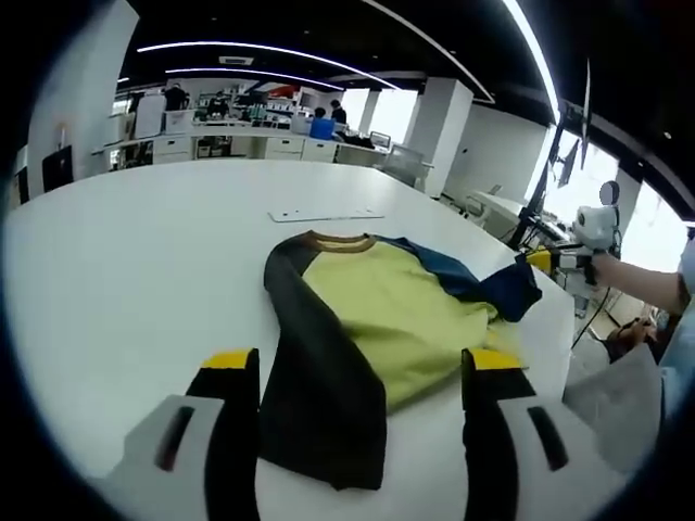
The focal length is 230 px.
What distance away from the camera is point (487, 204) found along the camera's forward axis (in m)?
2.056

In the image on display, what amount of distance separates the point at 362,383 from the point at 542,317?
45.3 cm

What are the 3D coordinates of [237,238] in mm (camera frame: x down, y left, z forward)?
(-28, 204, 349)

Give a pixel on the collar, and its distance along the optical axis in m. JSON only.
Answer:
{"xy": [337, 240], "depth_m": 0.418}

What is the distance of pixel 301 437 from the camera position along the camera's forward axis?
0.432 ft

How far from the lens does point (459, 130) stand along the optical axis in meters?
3.932

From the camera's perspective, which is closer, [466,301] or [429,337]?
[429,337]

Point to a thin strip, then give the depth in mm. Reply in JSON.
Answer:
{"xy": [326, 215], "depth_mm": 514}

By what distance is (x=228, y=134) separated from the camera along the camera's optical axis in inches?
67.90

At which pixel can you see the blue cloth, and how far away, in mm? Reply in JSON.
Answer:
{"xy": [506, 291], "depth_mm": 313}

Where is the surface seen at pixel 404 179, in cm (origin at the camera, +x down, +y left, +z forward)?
(-97.0, -60.0, 280.7)

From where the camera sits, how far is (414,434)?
6.23 inches

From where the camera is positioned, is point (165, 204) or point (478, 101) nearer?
point (165, 204)

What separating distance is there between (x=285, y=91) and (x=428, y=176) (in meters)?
5.064

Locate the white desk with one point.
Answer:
(130,261)

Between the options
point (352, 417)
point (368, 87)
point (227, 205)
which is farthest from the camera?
point (368, 87)

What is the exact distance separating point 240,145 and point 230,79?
116.62 inches

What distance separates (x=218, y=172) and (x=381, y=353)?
0.748 meters

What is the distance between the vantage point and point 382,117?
556.3 cm

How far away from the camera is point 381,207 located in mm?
662

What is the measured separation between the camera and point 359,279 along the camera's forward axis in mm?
336
